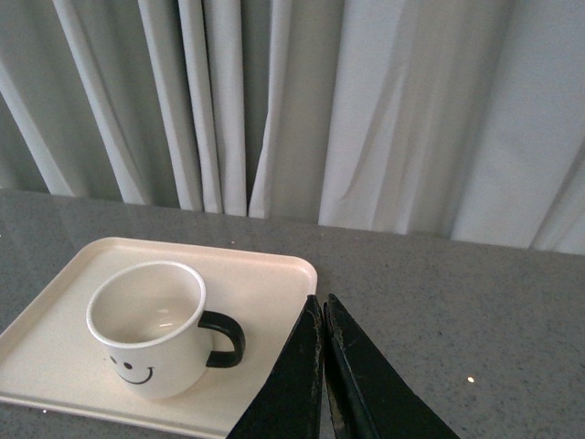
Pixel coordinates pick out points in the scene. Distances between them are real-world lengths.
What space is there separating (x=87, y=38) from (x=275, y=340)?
0.421 m

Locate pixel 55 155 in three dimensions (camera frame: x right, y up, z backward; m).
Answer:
(-0.370, 0.106, -0.561)

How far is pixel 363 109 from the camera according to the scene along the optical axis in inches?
15.88

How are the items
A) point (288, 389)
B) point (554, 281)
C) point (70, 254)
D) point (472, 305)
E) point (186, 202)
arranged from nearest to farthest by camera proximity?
point (288, 389) < point (472, 305) < point (554, 281) < point (70, 254) < point (186, 202)

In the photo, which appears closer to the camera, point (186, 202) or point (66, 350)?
point (66, 350)

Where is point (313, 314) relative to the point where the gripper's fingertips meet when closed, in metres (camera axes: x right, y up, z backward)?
(-0.003, 0.001, 0.013)

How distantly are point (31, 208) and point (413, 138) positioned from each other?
23.54 inches

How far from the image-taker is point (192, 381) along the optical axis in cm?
32.4

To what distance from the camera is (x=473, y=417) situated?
310mm

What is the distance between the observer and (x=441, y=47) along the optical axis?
0.367m

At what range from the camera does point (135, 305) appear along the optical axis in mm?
352

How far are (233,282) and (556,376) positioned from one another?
1.134ft

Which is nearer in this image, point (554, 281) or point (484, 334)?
point (484, 334)

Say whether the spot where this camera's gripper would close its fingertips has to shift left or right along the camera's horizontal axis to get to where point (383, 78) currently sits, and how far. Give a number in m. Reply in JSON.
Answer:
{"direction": "right", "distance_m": 0.085}

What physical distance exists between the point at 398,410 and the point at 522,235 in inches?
20.21

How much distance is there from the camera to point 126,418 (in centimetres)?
30.3

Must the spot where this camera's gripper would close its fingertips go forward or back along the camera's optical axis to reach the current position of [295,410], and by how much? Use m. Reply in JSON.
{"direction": "back", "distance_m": 0.040}

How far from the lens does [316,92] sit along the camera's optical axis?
441 mm

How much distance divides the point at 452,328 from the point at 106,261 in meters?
0.431

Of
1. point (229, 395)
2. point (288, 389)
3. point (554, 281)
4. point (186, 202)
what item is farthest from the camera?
point (186, 202)

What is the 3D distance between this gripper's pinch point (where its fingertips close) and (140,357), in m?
0.224

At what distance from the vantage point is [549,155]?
1.316 feet

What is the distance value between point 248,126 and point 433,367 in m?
0.357

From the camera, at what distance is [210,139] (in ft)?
1.606

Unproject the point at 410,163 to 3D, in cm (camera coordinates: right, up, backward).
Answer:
(14.9, 7.6, -45.8)

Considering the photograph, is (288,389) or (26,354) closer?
(288,389)

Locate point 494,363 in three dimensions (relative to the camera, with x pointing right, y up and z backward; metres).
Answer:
(0.197, -0.137, -0.353)
